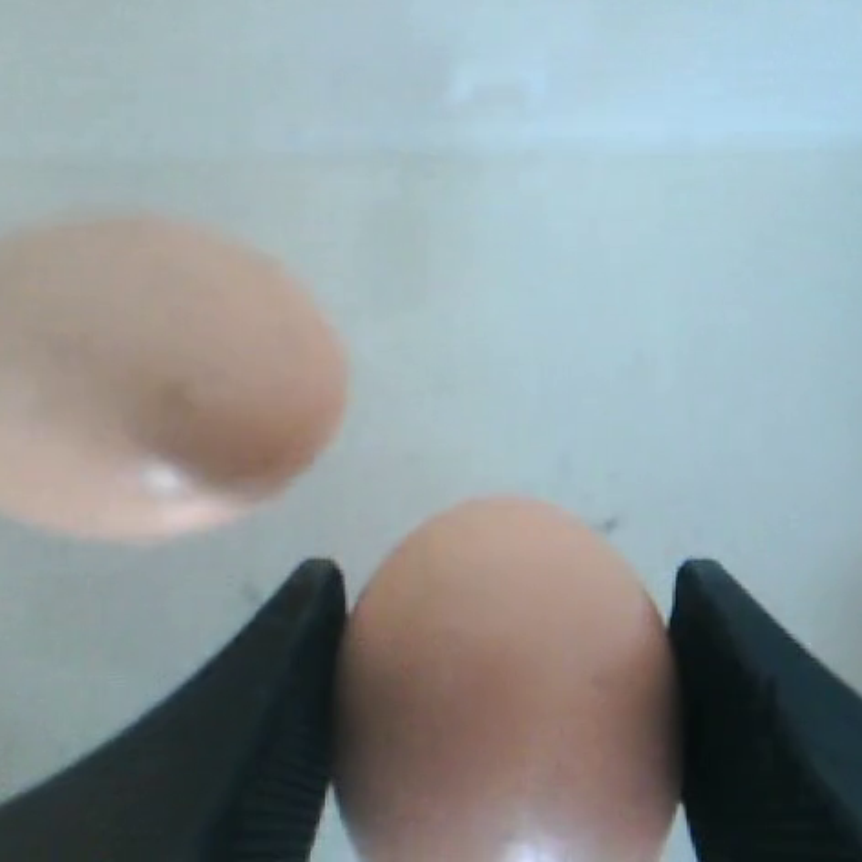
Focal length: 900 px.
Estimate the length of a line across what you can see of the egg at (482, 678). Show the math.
Physical size ≈ 3.8 cm
Edges: (338, 678), (674, 678)
Size in pixels = 674 - 338 = 336 px
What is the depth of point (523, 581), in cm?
9.7
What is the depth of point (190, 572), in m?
0.164
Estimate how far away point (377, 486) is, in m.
0.172
